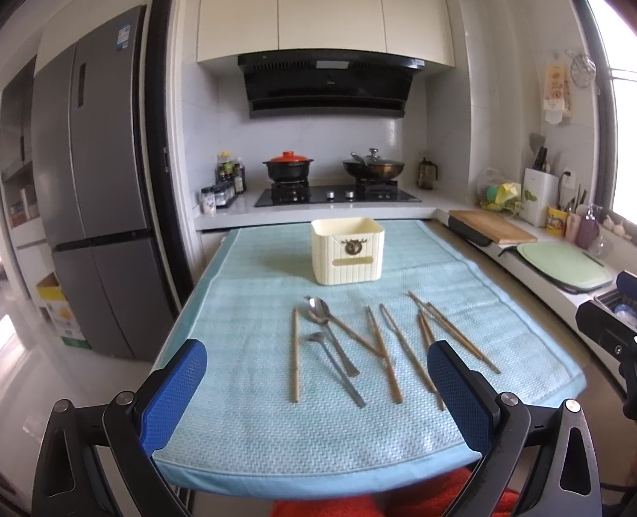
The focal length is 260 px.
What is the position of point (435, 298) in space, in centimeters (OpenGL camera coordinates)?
(27.0, -8.9, -55.9)

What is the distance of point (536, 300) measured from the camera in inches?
20.02

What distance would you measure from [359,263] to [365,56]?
101.4cm

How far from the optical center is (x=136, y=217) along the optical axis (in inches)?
35.41

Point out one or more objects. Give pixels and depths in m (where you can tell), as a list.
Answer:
- small metal spoon (336, 368): 0.388 m
- cream utensil box (347, 249): 0.588 m
- large metal spoon (333, 337): 0.454 m
- wok (374, 167): 1.147 m
- red-lidded pot (287, 167): 1.174 m
- grey fridge (91, 197)

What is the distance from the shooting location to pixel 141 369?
120.5cm

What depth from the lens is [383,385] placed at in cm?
35.0

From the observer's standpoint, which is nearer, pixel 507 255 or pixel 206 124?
pixel 507 255

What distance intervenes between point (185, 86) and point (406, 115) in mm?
1254

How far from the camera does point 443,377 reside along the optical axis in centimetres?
9.2

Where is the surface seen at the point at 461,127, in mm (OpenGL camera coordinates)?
(718, 666, -1065)

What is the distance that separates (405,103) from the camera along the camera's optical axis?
1.276 metres

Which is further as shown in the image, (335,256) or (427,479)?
(335,256)

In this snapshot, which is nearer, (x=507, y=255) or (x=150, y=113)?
(x=507, y=255)

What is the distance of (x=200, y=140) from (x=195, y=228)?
436 millimetres

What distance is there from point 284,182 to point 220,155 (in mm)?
469

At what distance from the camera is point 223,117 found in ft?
4.342

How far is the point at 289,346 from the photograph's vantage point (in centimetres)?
44.0
